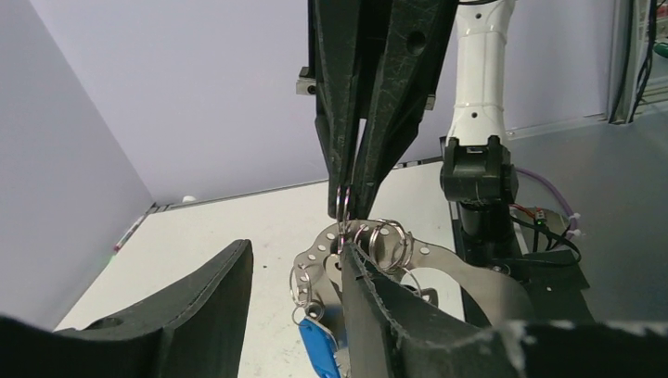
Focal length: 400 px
What distance separates the surface at (359, 81) from the camera? No need to be exact. 18 cm
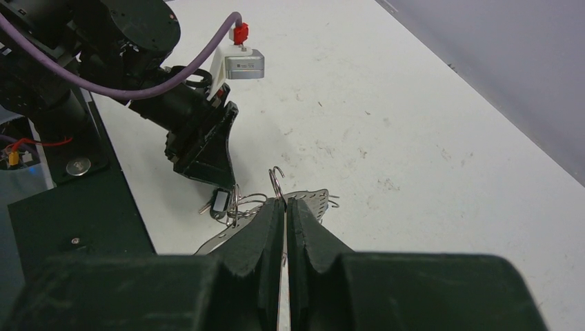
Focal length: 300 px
What distance separates the surface at (546, 133) from the camera? No need to be exact. 60 cm
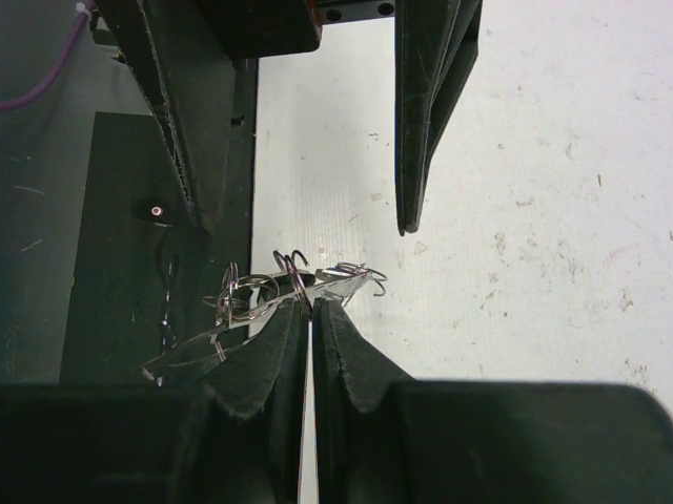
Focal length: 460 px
What distance separates the surface at (572, 142) from the camera? No need to be exact. 47 cm
